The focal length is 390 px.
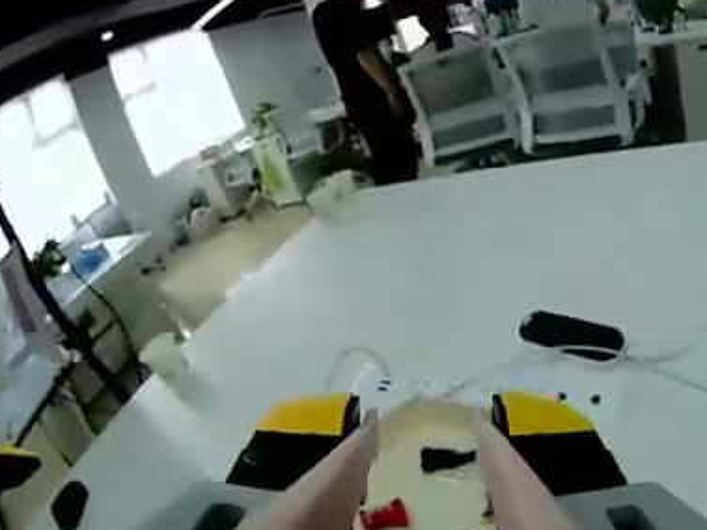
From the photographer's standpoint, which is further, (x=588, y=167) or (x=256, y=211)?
(x=256, y=211)

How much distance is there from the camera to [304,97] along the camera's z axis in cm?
585.1

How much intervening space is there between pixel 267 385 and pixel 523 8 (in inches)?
81.49

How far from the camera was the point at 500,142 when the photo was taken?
1.70 metres

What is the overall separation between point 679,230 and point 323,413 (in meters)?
0.54

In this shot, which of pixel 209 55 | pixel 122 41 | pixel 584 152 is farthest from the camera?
pixel 209 55

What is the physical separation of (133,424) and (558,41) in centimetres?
170.4

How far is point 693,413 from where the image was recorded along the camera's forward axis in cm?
22.3

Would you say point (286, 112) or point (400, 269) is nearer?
point (400, 269)

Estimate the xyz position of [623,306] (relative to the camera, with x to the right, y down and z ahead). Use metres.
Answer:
(0.290, 0.056, 0.357)

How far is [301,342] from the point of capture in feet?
1.91

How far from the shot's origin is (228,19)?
4829 millimetres

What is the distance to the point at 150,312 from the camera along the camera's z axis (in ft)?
6.94

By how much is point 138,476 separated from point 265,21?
6.37 metres

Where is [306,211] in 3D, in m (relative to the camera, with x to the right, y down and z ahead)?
(-0.440, -0.486, 3.652)

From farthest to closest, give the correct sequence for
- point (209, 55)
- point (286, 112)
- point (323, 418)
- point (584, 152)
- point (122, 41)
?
1. point (209, 55)
2. point (122, 41)
3. point (286, 112)
4. point (584, 152)
5. point (323, 418)

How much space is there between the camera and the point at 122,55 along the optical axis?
388.7 centimetres

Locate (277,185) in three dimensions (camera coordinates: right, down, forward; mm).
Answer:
(-800, -791, 3956)

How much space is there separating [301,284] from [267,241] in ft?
8.99

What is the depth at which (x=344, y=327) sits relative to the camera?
22.43 inches

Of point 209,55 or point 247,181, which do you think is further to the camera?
point 209,55

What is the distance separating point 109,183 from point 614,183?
4872 mm

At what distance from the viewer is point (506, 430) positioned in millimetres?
86
